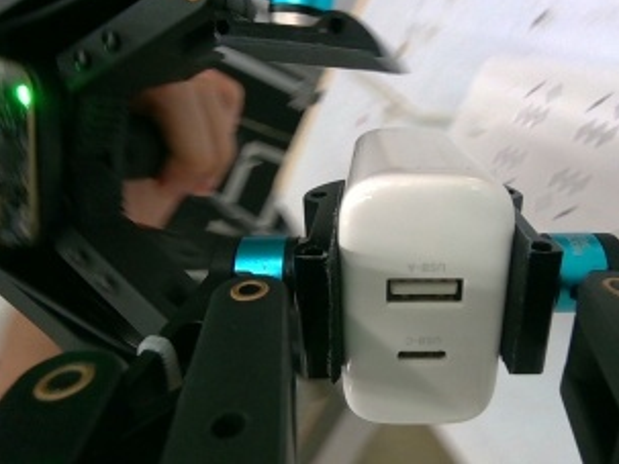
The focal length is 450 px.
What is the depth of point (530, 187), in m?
0.23
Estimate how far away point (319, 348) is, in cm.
8.5
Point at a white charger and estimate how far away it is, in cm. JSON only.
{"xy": [427, 223], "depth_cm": 8.3}
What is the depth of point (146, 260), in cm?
13.2
